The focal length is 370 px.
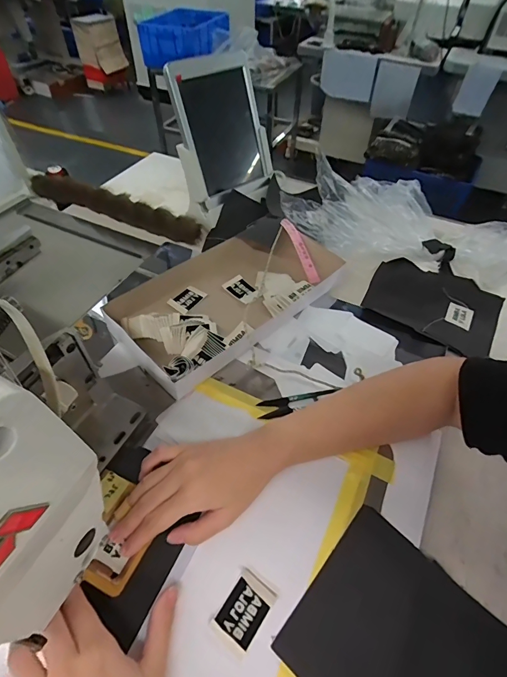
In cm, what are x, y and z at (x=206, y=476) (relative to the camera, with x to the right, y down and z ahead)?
(-4.1, 12.1, 32.8)

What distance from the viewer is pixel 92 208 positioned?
2.227 feet

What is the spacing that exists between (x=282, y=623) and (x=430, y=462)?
209 mm

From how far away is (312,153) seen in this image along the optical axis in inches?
101.44

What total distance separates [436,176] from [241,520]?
8.077 feet

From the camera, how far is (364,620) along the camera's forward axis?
312mm

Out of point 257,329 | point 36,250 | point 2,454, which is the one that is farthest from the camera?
point 36,250

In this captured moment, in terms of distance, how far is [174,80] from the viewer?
1.728ft

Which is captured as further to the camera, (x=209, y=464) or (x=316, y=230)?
(x=316, y=230)

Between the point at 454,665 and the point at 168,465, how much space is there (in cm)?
28.2

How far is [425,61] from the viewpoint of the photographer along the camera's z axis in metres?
1.800

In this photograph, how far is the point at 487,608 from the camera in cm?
32.9

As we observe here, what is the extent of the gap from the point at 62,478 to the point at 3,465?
3.6 centimetres

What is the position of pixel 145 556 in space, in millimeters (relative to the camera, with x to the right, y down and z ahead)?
(-93, 188, 325)

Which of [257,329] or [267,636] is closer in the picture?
[267,636]

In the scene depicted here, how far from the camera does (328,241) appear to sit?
23.03 inches

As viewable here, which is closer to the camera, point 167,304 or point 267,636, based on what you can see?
point 267,636

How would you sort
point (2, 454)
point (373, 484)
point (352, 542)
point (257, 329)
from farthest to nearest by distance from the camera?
point (257, 329)
point (373, 484)
point (352, 542)
point (2, 454)

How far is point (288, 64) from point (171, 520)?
2299 mm

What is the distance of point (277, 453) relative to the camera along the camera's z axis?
347mm

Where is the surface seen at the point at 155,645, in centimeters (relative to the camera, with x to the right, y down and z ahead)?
(-7.2, 22.3, 27.5)

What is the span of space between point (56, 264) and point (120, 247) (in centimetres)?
10.1

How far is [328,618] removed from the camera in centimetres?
30.8
